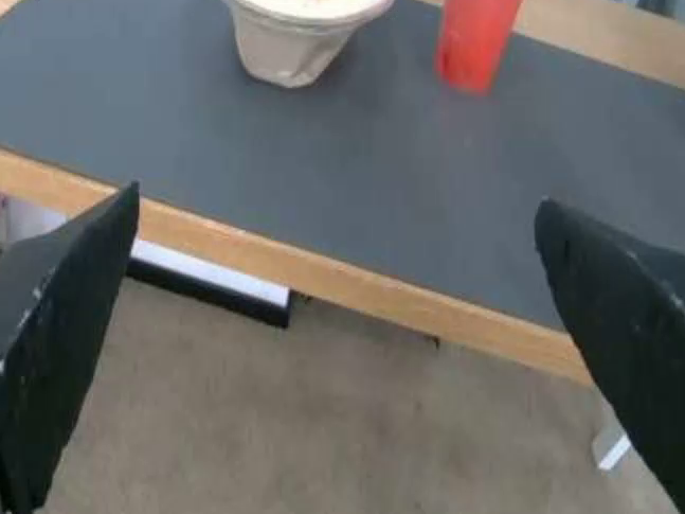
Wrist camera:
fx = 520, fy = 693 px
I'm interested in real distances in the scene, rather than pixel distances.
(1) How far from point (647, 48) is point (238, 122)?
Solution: About 0.616 m.
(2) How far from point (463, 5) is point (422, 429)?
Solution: About 0.941 m.
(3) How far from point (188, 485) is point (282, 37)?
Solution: About 0.842 m.
